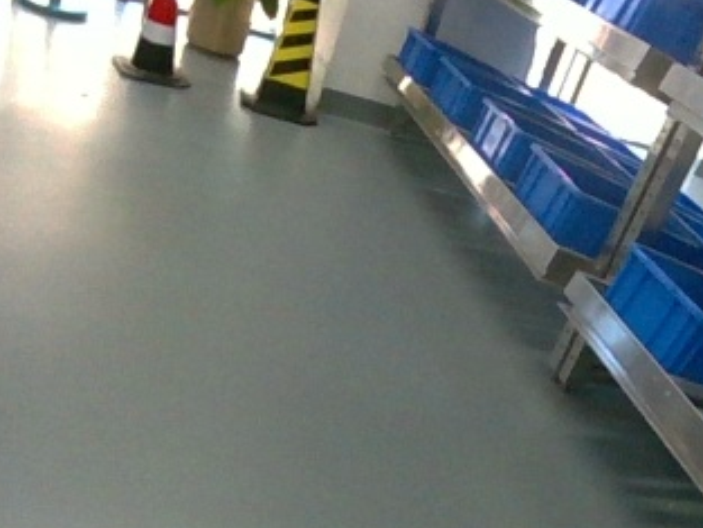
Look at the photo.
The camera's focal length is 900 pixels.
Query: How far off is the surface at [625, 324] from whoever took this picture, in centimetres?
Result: It's 207.0 cm away.
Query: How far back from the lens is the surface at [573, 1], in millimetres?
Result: Around 2661 mm.
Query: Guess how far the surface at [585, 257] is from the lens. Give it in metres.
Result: Depth: 2.455 m.
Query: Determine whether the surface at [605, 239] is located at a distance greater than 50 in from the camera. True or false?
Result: True.
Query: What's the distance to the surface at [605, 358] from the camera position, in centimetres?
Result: 210.0 cm from the camera.
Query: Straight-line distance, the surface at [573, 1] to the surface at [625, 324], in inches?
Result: Around 42.7 in.
